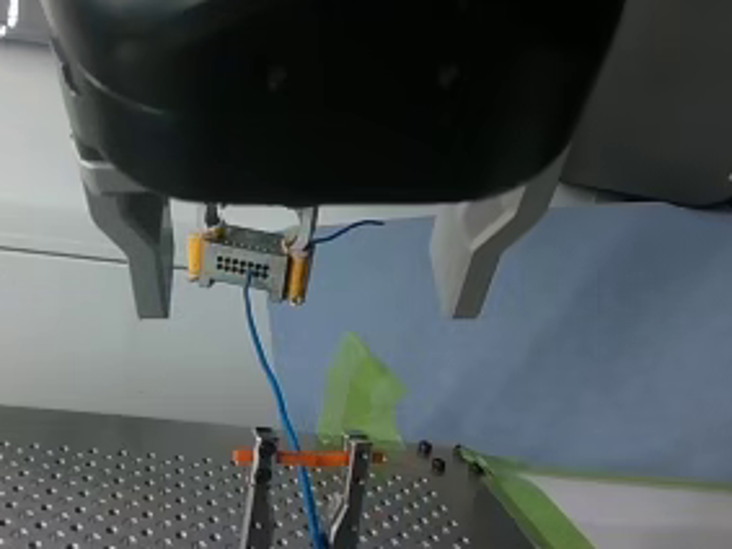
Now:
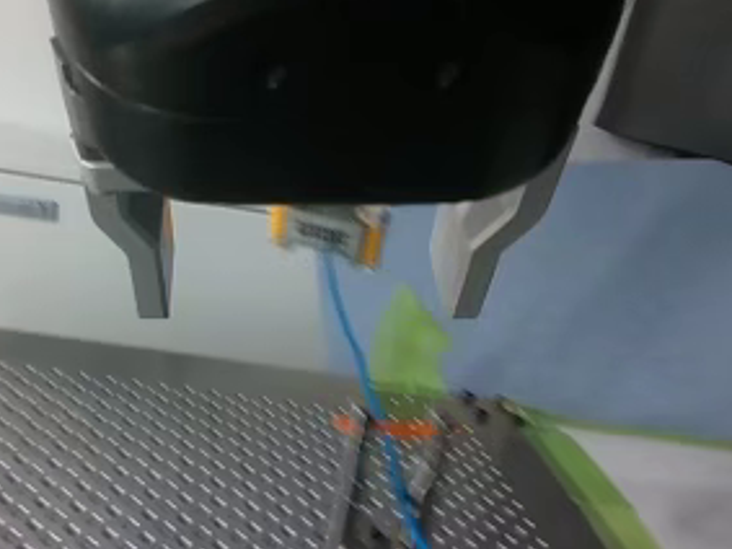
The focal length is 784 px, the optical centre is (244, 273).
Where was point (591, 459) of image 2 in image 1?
[556, 506]
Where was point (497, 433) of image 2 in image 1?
[456, 484]
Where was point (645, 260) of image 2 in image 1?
[600, 301]
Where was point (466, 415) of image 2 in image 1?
[423, 466]
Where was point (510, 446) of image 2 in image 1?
[471, 498]
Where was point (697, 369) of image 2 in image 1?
[662, 409]
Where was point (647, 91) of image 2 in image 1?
[590, 138]
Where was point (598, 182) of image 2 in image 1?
[548, 227]
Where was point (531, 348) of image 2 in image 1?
[492, 396]
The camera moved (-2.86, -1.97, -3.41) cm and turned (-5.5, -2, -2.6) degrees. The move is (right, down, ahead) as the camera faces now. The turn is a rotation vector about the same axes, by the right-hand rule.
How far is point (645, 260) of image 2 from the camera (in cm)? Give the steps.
Same point in image 1: (600, 301)
Lens distortion: small
Without the rotation = (600, 301) rotated by (5.5, 2, 2.6) degrees = (634, 243)
Disparity in y = 243 - 260 = -17 px
Pixels from centre = 243 - 273 = -30 px
Depth = (focal length · move down - pixels from centre · move ahead) / disparity = (784 · (-1.97) - (-30) · (-3.41)) / (-17) = (-1544.48 - 102.3) / (-17) = -1646.78 / (-17) = 96.9 cm
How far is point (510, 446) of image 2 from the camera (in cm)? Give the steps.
Same point in image 1: (471, 498)
Lens distortion: small
Without the rotation = (471, 498) rotated by (5.5, 2, 2.6) degrees = (487, 431)
Disparity in x = 487 - 510 = -23 px
Pixels from centre = 487 - 244 = 243 px
Depth = (focal length · move right - pixels from centre · move ahead) / disparity = (784 · (-2.86) - 243 · (-3.41)) / (-23) = (-2242.24 - (-828.63)) / (-23) = -1413.61 / (-23) = 61.5 cm
